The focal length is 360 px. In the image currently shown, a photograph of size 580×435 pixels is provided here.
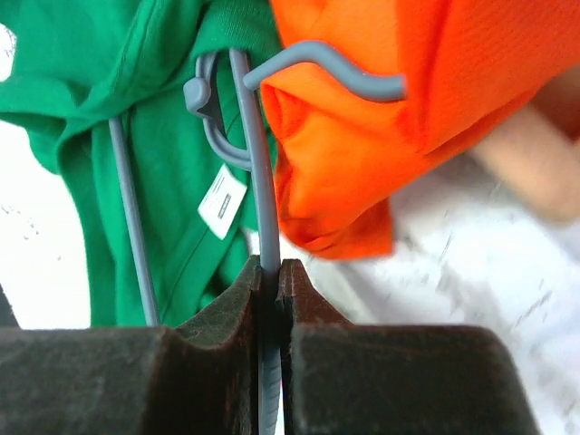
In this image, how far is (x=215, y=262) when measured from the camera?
0.193 meters

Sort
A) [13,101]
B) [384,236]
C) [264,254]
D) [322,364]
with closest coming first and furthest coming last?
[322,364], [264,254], [384,236], [13,101]

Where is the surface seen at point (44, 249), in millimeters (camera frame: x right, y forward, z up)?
(-220, 314, -27)

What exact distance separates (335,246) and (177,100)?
11.0cm

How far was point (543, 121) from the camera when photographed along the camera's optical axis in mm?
90

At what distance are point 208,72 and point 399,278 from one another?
4.66 inches

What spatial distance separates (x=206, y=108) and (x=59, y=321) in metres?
0.284

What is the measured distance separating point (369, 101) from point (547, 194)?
52 millimetres

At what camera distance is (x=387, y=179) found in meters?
0.108

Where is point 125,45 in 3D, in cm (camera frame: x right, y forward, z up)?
(-6.9, 14.6, 7.2)

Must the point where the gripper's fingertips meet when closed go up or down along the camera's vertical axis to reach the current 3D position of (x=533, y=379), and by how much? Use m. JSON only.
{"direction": "down", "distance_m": 0.046}

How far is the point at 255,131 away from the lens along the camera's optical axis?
0.420ft

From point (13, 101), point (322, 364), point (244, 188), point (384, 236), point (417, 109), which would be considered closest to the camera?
point (322, 364)

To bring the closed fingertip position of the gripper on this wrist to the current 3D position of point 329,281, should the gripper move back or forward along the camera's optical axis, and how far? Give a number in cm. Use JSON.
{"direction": "forward", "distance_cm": 3.1}

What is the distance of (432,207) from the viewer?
0.153 meters

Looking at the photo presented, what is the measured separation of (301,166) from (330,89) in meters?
0.027

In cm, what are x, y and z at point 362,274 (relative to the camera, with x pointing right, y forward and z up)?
(3.4, 17.1, -2.6)

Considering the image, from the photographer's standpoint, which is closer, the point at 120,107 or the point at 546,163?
the point at 546,163

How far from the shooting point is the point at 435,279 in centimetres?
15.5

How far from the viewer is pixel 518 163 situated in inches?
3.64

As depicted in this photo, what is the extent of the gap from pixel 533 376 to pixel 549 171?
0.313 ft

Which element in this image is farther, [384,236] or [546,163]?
[384,236]

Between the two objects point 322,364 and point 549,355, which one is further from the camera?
point 549,355

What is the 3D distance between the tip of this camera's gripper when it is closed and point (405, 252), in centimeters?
5.9

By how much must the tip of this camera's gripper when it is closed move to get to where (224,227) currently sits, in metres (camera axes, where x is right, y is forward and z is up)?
(-0.029, 0.039, 0.014)

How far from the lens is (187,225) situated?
19.8cm

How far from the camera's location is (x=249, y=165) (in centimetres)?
13.2
